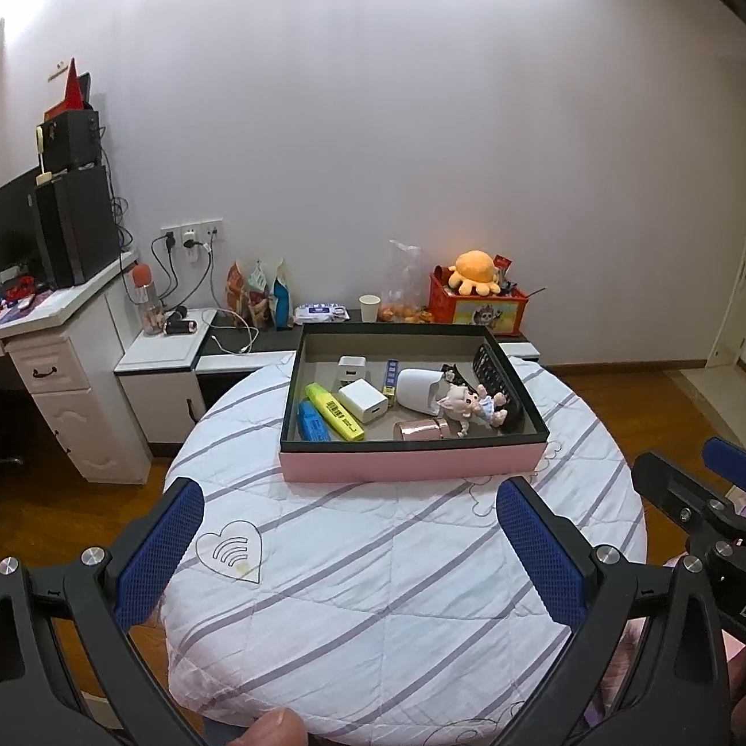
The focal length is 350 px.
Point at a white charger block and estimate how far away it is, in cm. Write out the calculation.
Position in the image: (360, 397)
Endpoints: (346, 385), (380, 416)
Size in the image = √((380 − 346)² + (416 − 385)²) = 46 px
Real size ≈ 5.7 cm
Distance = focal length × real size ÷ size in the image = 350 × 5.7 ÷ 46 = 43.4 cm
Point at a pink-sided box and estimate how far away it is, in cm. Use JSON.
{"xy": [513, 449], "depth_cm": 33.8}
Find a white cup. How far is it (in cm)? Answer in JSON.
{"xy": [369, 304], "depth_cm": 125.3}
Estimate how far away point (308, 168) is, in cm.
105.9
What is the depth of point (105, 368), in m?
0.958
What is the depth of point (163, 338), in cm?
114.3
